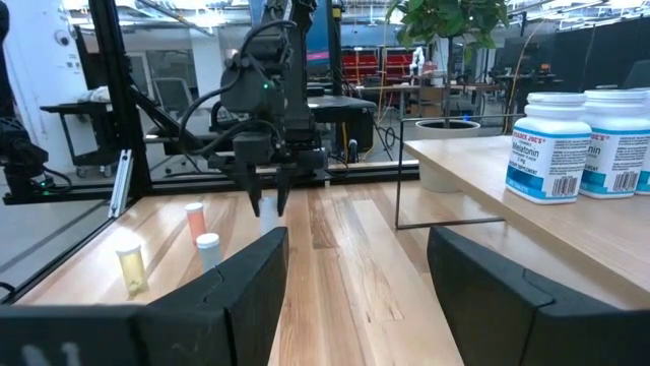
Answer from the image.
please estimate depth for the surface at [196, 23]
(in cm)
404.1 centimeters.
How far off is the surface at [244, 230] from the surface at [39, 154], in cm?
56.9 centimeters.
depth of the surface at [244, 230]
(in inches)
22.5 inches.
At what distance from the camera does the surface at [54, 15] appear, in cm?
366.9 centimeters.
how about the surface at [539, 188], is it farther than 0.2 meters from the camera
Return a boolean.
True
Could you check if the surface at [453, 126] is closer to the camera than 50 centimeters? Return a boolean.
False
